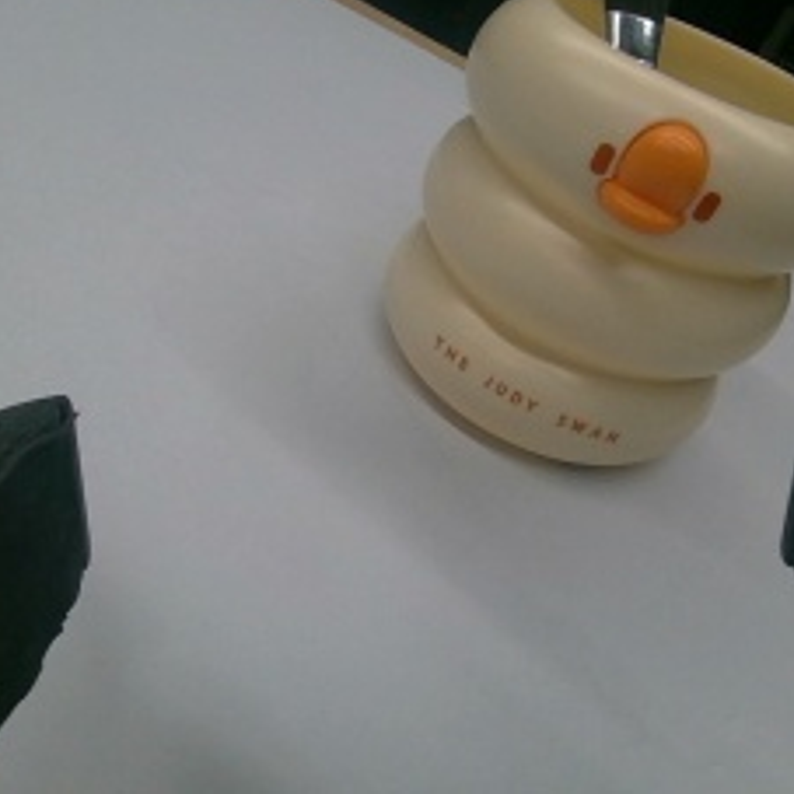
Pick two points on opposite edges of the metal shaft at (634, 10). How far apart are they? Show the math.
Physical span ≈ 1.6 cm
Opposite edges: (606, 10), (666, 10)
Span in the image = 666 - 606 = 60 px
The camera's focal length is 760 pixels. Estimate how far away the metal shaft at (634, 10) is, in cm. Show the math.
Depth = focal length · physical span / span in the image = 760 · 1.6 / 60 = 20.3 cm
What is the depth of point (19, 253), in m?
0.205
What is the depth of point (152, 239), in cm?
22.9
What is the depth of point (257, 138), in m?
0.300
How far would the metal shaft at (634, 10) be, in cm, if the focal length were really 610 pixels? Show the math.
Depth = focal length · physical span / span in the image = 610 · 1.6 / 60 = 16.3 cm
